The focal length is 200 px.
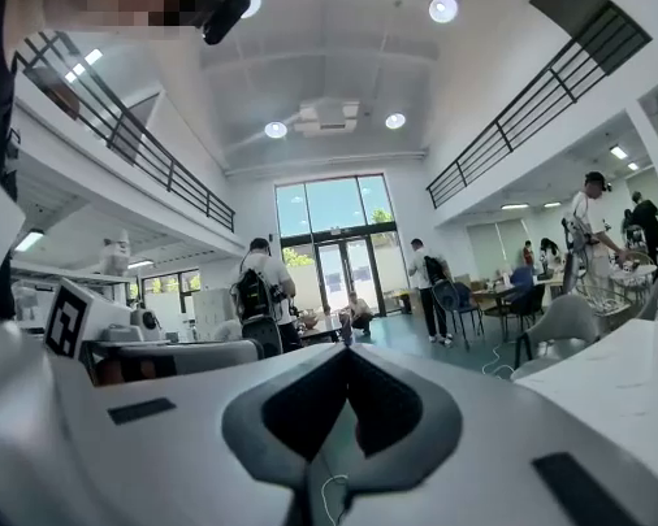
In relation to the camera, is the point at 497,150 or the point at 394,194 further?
the point at 394,194

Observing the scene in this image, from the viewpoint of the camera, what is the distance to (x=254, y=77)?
2.868 metres

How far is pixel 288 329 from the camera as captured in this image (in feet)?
5.534

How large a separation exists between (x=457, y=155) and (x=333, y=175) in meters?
3.509

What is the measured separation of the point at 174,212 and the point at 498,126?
5.886 metres

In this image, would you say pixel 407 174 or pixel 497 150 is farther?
pixel 407 174

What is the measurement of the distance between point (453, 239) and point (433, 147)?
9.321 feet

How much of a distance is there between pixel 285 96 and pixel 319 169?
7.766ft

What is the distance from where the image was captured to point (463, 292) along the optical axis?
2600 millimetres

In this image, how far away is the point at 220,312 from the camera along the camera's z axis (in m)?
4.641

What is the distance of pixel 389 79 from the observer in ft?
10.729

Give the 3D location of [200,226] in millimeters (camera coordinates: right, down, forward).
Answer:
(-2497, -666, 3454)

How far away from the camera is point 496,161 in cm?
272.0

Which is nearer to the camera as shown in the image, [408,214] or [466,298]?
[466,298]

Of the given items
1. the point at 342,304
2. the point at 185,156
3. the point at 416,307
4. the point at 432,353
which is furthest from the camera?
the point at 342,304

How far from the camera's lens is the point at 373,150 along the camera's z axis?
202.92 inches

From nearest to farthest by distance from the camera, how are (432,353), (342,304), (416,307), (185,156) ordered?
(432,353), (185,156), (416,307), (342,304)

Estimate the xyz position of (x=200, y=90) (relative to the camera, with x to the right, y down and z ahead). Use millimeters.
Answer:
(-2714, -3393, 2754)

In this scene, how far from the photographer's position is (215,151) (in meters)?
4.385

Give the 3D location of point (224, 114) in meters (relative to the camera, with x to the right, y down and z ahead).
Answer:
(-2.471, -3.284, 3.508)

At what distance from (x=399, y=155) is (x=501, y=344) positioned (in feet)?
18.352

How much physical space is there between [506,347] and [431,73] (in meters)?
5.705

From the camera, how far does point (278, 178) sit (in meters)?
5.522
